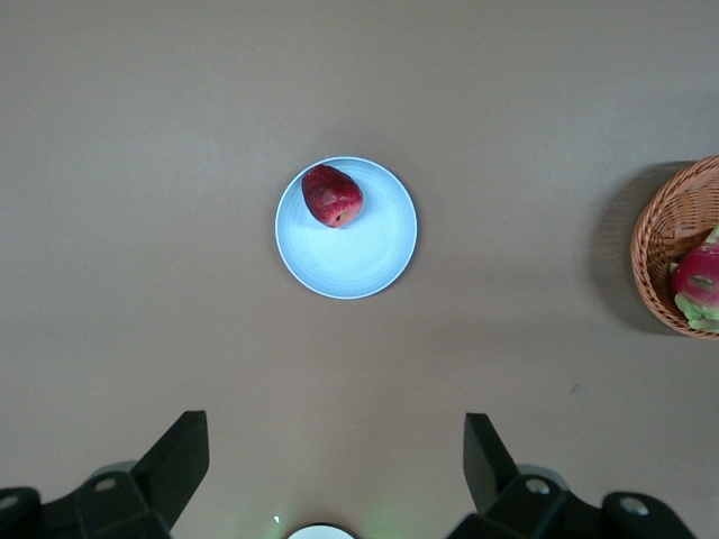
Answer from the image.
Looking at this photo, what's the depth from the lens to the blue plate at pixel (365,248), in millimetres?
627 mm
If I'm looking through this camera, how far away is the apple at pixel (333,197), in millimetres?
542 mm
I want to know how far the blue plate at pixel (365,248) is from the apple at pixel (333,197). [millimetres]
111 mm
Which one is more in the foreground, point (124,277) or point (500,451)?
Point (500,451)
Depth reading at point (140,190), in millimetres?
627 mm
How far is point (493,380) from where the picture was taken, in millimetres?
660 mm
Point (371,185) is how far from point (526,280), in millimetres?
264 mm
